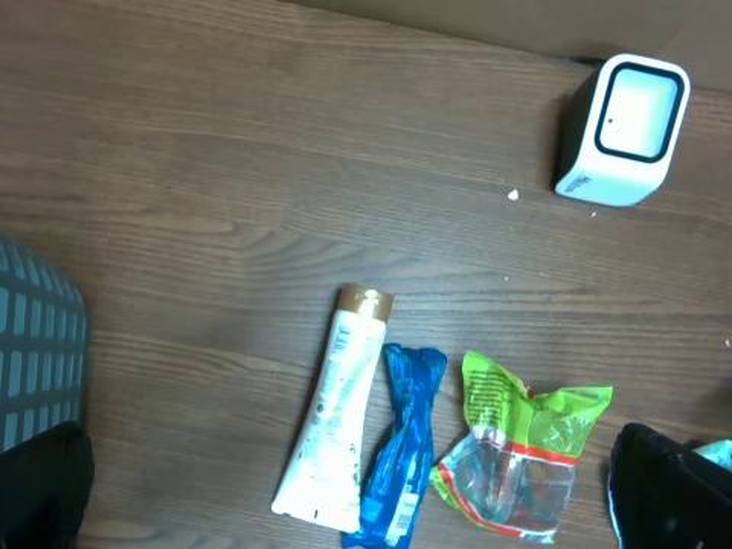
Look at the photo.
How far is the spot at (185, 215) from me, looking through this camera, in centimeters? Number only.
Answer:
47.8
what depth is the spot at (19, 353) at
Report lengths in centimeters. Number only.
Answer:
28.7
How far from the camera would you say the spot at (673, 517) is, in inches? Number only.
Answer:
2.9
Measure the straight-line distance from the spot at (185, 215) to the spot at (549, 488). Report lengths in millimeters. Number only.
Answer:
418
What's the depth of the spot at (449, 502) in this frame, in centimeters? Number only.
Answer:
45.1
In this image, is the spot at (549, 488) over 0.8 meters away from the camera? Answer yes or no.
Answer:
no
